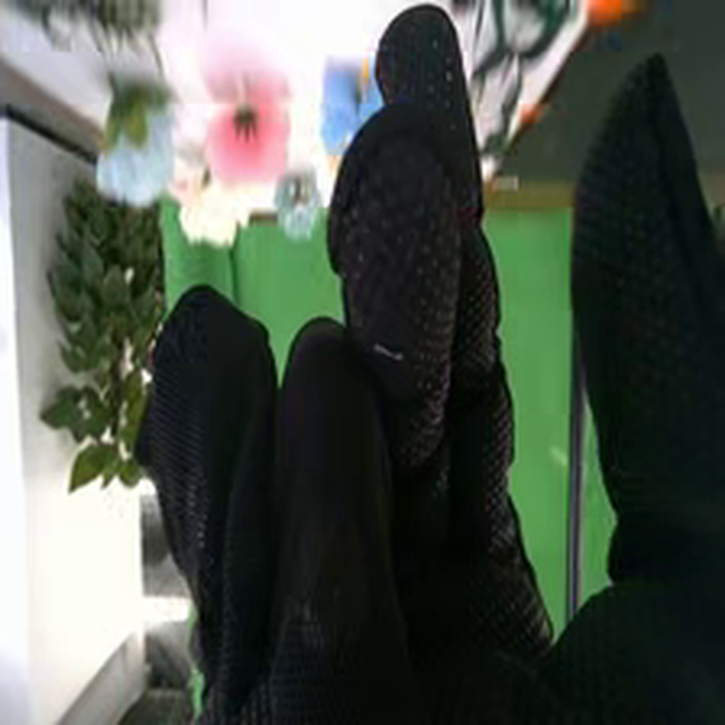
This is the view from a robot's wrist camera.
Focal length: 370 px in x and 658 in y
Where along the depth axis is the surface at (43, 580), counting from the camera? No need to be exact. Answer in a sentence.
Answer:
Seen from the camera, the surface at (43, 580) lies at a depth of 2.4 m.
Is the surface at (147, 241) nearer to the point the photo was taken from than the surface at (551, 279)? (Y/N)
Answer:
N.
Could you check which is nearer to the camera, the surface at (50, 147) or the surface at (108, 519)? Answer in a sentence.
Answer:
In the depth comparison of the surface at (50, 147) and the surface at (108, 519), the closer one is the surface at (50, 147).
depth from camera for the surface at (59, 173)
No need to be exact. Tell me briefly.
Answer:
The surface at (59, 173) is at a depth of 2.5 m.
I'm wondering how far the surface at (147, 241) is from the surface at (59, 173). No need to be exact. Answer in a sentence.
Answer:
The distance from the surface at (59, 173) to the surface at (147, 241) is 0.6 m.
